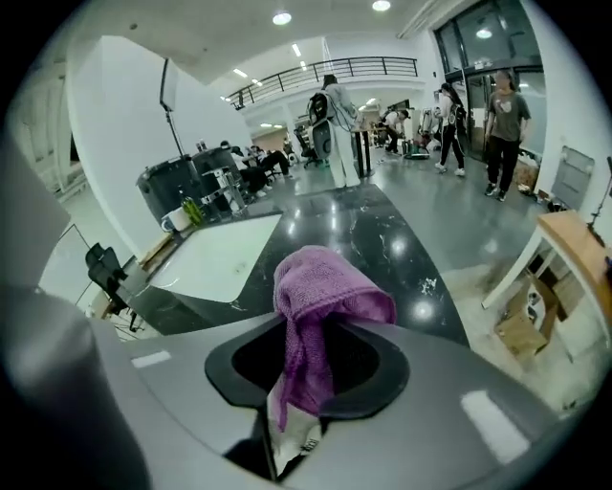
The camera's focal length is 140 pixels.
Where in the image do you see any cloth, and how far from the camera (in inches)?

(320, 298), 2.9 inches

